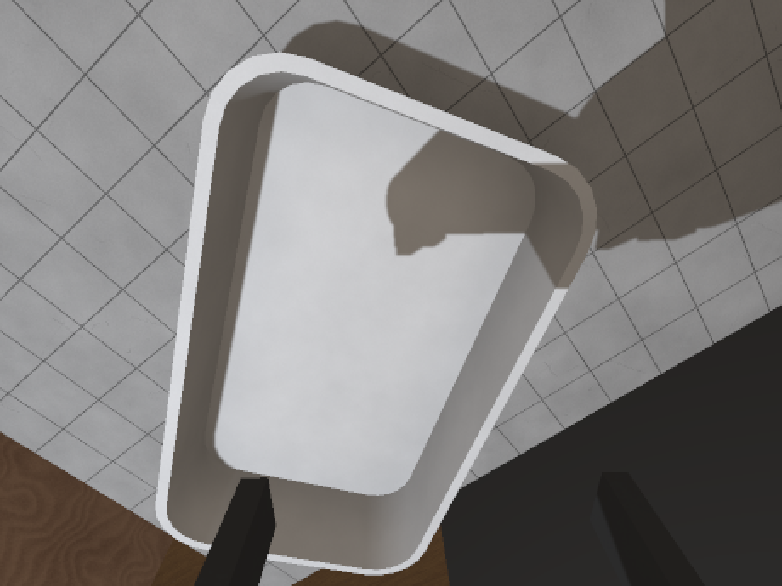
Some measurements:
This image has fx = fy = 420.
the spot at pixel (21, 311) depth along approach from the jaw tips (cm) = 15
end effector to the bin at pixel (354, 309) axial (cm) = 16
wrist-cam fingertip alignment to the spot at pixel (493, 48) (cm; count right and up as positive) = 4, 12
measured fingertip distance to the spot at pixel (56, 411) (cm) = 29
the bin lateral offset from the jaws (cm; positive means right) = -4
